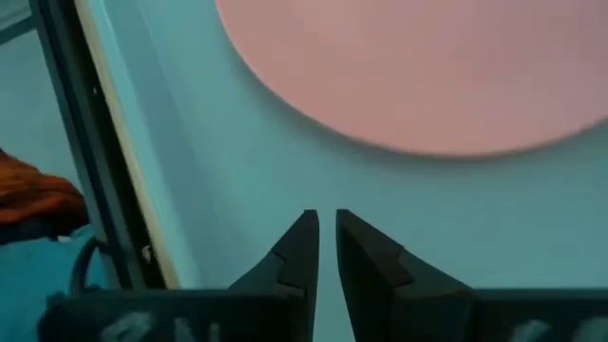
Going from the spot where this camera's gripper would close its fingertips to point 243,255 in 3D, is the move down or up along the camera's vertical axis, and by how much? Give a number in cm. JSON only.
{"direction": "down", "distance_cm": 2.3}

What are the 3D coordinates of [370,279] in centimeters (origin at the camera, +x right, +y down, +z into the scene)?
(1.6, 2.6, 7.5)

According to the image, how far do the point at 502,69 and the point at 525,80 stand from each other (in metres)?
0.012

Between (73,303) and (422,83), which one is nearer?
(73,303)

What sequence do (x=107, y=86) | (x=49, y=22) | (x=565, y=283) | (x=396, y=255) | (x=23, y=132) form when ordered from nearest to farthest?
(x=396, y=255) < (x=565, y=283) < (x=107, y=86) < (x=49, y=22) < (x=23, y=132)

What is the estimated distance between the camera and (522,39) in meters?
0.153

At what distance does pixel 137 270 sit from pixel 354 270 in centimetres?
11.8

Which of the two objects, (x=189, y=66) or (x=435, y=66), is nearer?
(x=435, y=66)

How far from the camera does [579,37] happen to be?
0.489ft

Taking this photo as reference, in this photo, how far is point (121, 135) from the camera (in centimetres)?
15.6

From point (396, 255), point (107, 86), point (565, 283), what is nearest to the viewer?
point (396, 255)

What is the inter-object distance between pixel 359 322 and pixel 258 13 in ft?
0.512

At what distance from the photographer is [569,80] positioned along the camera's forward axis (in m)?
0.145

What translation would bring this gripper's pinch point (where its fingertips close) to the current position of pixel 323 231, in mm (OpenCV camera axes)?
(-1, 11, 43)

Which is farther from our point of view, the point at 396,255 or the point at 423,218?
the point at 423,218

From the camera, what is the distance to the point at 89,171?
0.547 feet

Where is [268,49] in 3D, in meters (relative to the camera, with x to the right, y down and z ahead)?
(-0.019, -0.064, 0.161)

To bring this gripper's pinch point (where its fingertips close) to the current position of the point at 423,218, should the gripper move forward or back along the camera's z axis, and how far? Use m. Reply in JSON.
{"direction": "forward", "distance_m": 0.038}

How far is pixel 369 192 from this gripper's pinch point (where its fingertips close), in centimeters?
5.0

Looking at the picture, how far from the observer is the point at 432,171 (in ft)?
0.496

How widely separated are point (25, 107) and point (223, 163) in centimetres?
121.2

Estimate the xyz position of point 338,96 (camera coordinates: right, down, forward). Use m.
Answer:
(0.017, -0.037, 0.152)

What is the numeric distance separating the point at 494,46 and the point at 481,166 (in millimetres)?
62

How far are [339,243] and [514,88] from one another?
0.119 meters

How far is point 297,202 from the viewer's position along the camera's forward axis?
0.157 meters

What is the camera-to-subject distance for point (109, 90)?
160 millimetres

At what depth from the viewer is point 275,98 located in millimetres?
170
